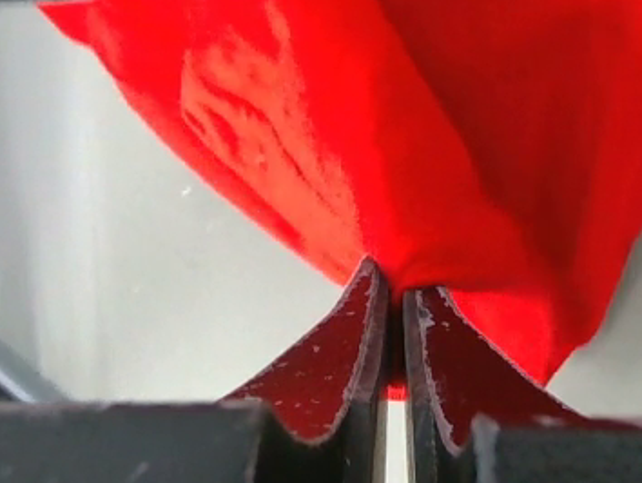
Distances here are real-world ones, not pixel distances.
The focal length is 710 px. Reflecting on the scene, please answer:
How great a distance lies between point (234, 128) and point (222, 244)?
155 millimetres

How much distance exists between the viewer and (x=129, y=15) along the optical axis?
0.770 feet

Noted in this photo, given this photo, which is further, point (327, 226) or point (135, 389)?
point (135, 389)

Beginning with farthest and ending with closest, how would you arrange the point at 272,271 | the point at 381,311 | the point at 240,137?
the point at 272,271
the point at 240,137
the point at 381,311

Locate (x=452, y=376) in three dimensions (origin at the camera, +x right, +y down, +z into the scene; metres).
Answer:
(0.016, 0.016, 0.085)

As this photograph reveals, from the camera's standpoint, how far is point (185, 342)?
40.6 centimetres

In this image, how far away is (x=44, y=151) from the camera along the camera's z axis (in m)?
0.430

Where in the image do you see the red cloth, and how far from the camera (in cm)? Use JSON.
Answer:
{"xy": [563, 6], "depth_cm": 19.0}

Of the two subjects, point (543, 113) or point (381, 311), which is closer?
point (381, 311)

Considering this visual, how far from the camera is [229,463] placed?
0.034 m

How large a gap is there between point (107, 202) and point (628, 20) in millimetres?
303

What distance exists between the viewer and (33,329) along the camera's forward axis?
1.763 feet

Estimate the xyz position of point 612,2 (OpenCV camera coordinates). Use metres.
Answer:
(0.079, -0.065, 0.180)

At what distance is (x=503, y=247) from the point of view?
0.510 feet

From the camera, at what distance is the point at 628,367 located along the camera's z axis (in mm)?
227

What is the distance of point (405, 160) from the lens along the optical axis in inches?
5.91

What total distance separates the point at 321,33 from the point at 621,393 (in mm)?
156

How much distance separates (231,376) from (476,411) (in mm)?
326
